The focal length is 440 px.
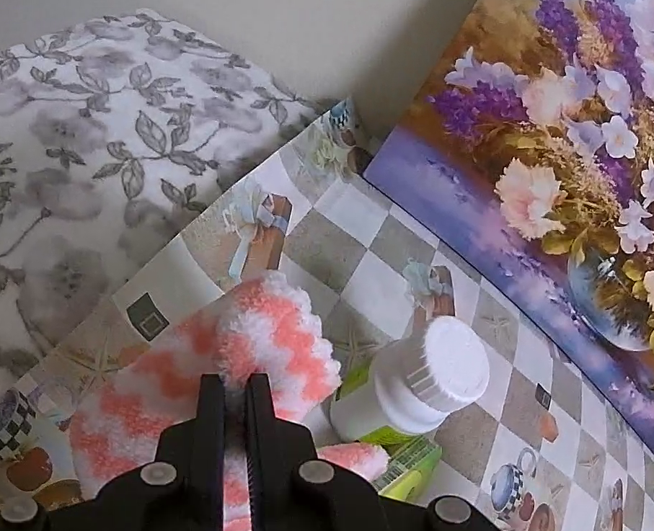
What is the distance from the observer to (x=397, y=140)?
0.427 m

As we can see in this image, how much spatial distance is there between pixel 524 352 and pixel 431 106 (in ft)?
0.851

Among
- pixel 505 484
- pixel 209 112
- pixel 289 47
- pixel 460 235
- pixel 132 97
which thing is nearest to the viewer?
pixel 505 484

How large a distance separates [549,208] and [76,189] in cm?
43.0

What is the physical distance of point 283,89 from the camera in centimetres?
49.8

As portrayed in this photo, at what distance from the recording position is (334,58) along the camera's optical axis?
48.0cm

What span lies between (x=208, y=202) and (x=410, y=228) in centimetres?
20.8

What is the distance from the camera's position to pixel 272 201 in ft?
1.191

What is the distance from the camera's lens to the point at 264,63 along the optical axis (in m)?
0.508

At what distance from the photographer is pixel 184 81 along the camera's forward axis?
0.430 m

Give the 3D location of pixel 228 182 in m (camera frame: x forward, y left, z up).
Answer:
(0.368, 0.082, 0.071)

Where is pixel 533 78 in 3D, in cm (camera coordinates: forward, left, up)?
(35.8, -20.3, 17.1)

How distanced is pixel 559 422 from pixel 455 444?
16.0 centimetres

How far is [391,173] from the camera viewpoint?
44.5cm

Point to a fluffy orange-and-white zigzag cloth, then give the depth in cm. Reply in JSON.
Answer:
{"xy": [201, 363], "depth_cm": 11.1}

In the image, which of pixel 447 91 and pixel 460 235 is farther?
pixel 460 235

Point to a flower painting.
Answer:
(612, 140)

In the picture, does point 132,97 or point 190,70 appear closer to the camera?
point 132,97

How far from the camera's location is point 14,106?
307 millimetres
